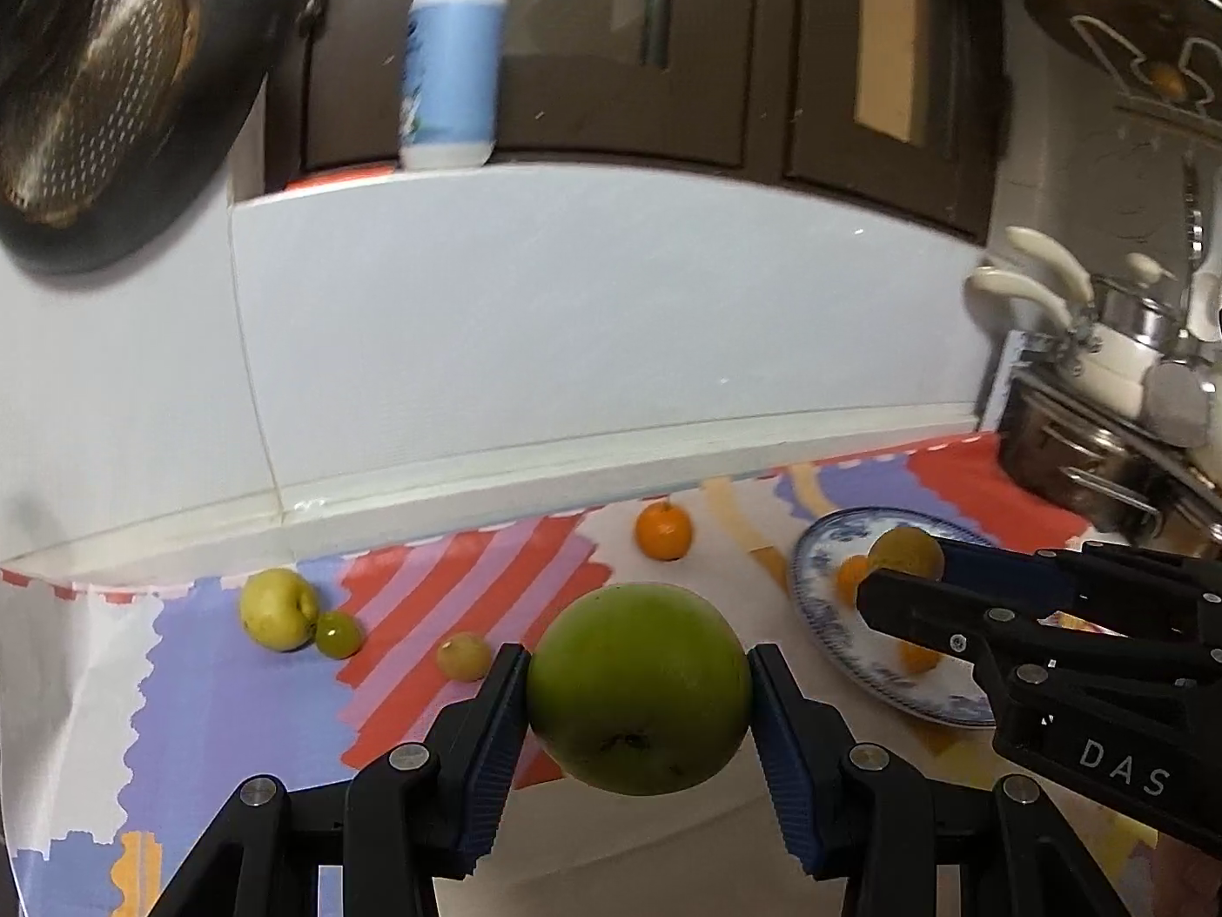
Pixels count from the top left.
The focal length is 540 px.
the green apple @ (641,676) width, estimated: 0.04 meters
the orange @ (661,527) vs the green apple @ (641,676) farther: the orange
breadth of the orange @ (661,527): 0.04 meters
